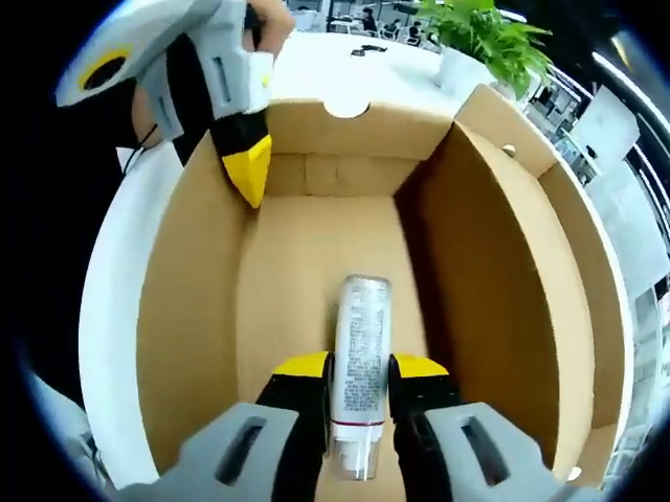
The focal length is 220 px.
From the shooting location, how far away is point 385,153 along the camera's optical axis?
0.144 metres

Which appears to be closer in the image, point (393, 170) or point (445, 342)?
point (445, 342)

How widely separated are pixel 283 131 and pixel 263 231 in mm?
78

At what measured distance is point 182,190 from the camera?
72 mm

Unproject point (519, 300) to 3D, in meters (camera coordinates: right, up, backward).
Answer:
(0.083, -0.022, -0.084)

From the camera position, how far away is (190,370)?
0.219ft

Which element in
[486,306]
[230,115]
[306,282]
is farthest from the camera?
[306,282]

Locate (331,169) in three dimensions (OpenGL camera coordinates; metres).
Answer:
(-0.014, 0.064, -0.155)

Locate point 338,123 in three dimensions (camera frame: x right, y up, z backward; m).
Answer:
(-0.008, 0.082, -0.119)

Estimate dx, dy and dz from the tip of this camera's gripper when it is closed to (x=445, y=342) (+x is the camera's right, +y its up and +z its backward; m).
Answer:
(0.056, -0.007, -0.011)

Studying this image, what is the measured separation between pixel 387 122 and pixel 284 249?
0.115 metres

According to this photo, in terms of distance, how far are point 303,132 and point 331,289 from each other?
0.350 feet

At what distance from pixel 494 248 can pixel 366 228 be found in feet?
0.333

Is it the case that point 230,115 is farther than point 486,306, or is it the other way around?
point 486,306

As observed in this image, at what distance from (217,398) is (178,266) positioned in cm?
7.3

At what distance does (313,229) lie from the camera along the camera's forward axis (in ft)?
0.556

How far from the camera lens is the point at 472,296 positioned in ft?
0.389

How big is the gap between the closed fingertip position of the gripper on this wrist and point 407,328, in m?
0.034

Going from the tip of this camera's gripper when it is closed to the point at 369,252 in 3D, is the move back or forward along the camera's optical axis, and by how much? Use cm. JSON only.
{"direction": "forward", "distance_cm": 4.1}

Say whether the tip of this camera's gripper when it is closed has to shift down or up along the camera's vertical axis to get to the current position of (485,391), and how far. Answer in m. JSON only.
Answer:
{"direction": "down", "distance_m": 0.025}

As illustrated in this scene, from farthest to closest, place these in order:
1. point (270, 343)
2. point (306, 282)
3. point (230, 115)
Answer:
point (306, 282) → point (270, 343) → point (230, 115)

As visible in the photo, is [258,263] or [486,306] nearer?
[486,306]

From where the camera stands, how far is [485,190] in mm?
106

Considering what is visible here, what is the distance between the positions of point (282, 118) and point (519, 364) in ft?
0.620

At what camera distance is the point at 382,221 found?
183 millimetres

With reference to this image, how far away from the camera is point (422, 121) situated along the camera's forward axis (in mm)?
122

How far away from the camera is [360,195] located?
0.188m
